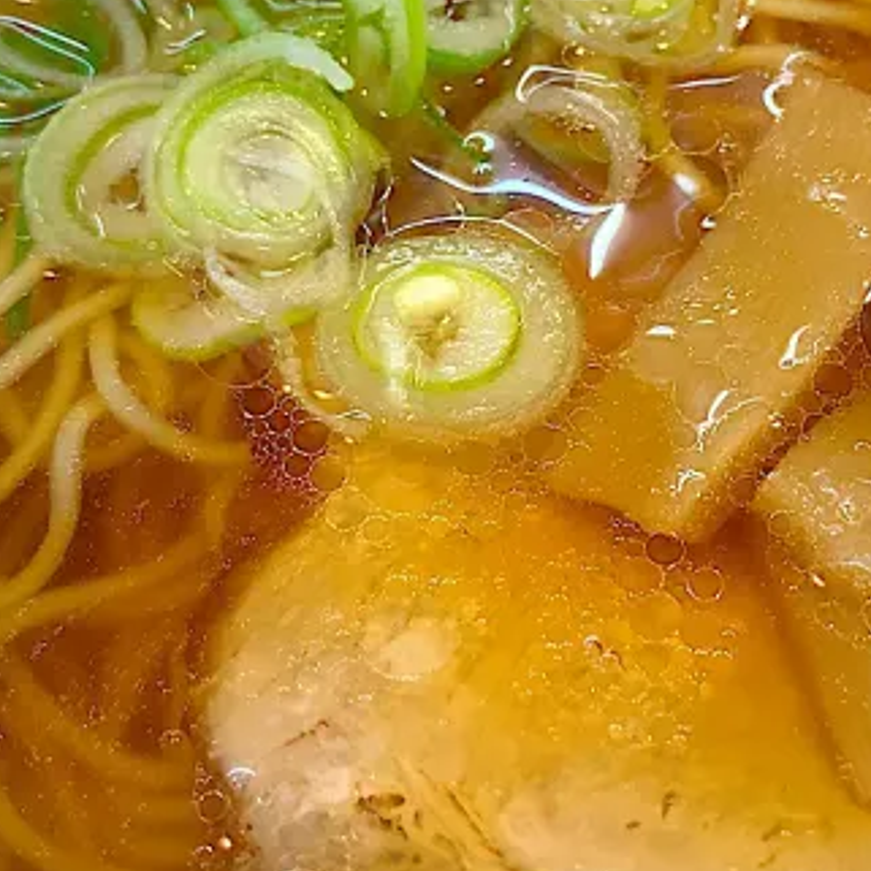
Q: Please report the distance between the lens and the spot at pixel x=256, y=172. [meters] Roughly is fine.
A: 0.20 meters.
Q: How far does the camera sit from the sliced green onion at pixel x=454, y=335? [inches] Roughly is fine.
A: 8 inches.
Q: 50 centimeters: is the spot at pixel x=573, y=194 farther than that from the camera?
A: No.
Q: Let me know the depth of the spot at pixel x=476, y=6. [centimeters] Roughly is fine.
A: 22 centimeters.
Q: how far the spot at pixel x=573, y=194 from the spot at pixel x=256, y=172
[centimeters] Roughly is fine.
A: 3 centimeters.
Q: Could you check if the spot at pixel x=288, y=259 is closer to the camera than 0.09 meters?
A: No.
